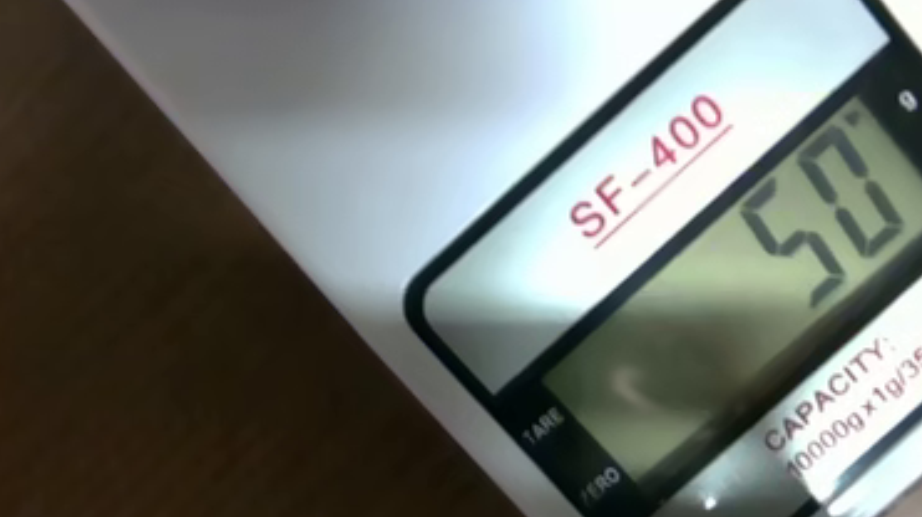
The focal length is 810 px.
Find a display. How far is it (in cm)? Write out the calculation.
Location: (719, 329)
Edge pixels: (599, 441), (902, 153)
Size in pixels = √((902 - 599)² + (441 - 153)²) = 418 px
Real size ≈ 5.1 cm
Depth = focal length × real size / size in pixels = 810 × 5.1 / 418 = 9.9 cm
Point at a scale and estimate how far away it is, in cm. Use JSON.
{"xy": [719, 195], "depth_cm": 9.9}
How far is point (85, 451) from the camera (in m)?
0.126
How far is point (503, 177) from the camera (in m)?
0.098
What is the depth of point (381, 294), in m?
0.099
